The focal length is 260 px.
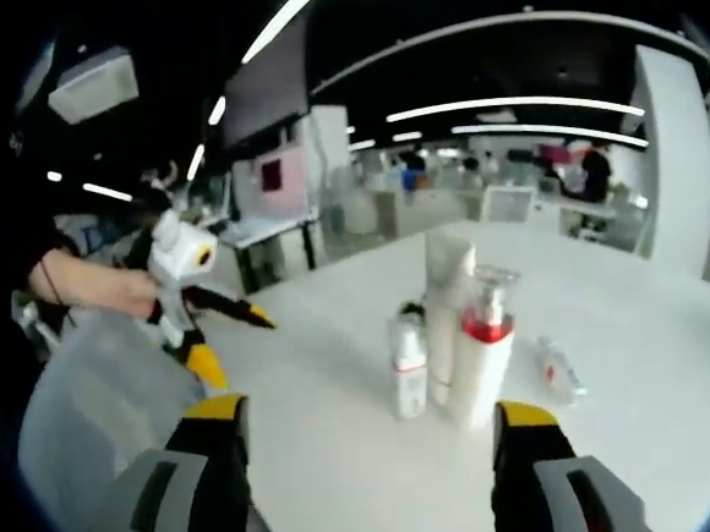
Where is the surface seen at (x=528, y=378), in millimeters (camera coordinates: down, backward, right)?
(139, -250, 216)

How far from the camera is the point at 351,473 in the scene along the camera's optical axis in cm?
18.4

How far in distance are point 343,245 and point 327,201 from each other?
1.078 meters

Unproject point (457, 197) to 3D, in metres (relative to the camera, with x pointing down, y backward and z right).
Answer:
(-0.722, -2.479, 1.043)

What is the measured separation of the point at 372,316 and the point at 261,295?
307 mm

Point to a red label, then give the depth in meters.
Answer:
(487, 329), 0.172 meters

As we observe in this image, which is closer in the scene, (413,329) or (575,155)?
(413,329)

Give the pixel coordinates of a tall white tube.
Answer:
(448,301)

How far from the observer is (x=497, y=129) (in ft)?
12.936

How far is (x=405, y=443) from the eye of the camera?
8.25 inches

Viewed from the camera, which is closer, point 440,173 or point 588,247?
point 588,247

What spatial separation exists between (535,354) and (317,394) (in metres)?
0.304

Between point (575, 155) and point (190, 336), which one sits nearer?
point (190, 336)

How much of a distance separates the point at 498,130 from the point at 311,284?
5.111 meters

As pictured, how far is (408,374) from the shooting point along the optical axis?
20.9 cm

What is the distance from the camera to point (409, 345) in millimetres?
202

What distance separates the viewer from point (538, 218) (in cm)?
184.9

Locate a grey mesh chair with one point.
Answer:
(87, 393)

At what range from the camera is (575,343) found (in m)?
0.279

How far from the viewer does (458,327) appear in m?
0.197
